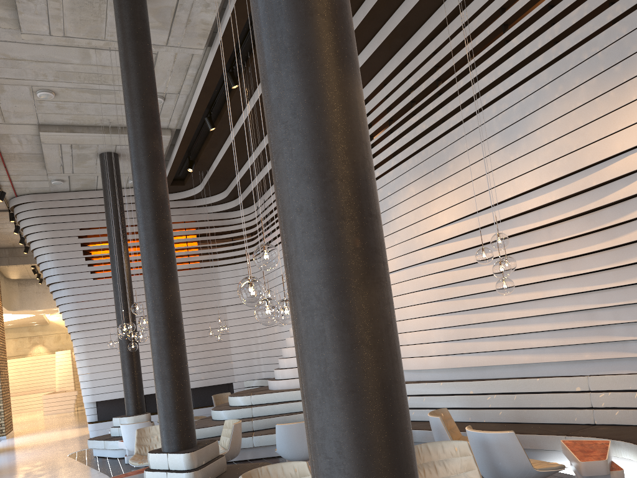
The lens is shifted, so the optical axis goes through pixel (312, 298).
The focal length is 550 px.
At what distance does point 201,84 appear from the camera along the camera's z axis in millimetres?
8848

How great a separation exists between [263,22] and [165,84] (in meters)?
7.77

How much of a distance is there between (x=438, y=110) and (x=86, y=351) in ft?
35.1

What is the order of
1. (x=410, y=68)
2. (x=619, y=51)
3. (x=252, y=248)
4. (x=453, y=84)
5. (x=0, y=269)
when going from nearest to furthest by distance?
(x=619, y=51), (x=453, y=84), (x=410, y=68), (x=252, y=248), (x=0, y=269)

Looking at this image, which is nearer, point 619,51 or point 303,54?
point 303,54

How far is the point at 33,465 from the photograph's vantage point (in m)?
10.6

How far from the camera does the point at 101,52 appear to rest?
25.7 ft

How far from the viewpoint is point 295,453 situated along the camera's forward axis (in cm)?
639

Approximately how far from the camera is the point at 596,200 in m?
4.96

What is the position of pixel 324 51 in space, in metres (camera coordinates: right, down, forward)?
(0.04, -0.85, 1.89)

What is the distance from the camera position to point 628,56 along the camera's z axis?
4431 millimetres

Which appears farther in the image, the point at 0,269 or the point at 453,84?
the point at 0,269

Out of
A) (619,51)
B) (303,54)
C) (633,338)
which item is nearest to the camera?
(303,54)

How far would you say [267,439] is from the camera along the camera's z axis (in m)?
8.28

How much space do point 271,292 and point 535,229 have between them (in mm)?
3757

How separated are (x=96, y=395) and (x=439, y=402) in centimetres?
961

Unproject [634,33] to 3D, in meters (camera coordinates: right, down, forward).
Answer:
(2.57, -2.11, 4.37)

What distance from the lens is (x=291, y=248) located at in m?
1.91

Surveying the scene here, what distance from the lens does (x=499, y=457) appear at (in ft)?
14.4

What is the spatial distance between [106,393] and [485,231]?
10816 mm

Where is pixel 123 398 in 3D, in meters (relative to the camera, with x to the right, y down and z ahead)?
(-4.92, 2.60, 14.31)

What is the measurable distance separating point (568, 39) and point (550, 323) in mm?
2851

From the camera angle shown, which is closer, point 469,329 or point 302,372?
point 302,372
